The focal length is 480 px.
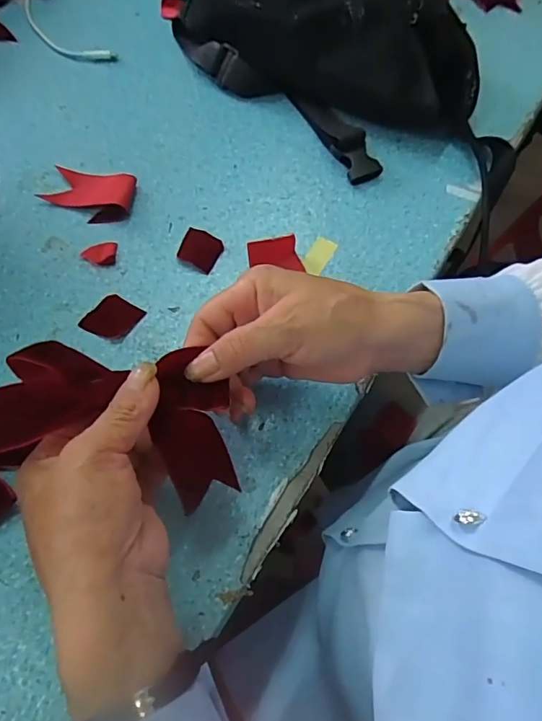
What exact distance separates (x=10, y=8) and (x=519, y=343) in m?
0.579

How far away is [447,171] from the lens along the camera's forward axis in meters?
0.436

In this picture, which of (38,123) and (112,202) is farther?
(38,123)

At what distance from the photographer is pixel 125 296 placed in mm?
354

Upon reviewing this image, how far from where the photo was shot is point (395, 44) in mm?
418

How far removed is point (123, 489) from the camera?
0.658 ft

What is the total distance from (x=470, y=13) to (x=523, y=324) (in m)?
0.440

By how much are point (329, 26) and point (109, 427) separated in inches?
15.26

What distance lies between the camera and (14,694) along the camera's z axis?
0.232 m

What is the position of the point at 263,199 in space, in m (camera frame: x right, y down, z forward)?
(-0.007, -0.131, 0.406)

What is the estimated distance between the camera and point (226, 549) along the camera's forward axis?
275 mm

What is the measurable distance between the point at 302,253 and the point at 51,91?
11.65 inches

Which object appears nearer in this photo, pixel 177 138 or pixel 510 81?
pixel 177 138

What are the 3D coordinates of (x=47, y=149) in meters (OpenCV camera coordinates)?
(-0.193, -0.181, 0.416)

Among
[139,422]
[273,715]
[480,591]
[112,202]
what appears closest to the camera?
[480,591]

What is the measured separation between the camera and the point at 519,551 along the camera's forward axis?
16.6 cm

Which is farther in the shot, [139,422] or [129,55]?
[129,55]

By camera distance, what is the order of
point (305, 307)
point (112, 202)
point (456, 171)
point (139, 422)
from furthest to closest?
point (456, 171) → point (112, 202) → point (305, 307) → point (139, 422)

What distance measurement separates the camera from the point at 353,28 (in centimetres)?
42.0

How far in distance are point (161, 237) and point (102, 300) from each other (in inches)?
2.86

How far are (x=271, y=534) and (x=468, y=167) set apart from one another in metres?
0.357

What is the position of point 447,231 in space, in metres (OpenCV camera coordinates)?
(0.140, -0.102, 0.403)

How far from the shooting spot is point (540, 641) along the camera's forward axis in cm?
14.3
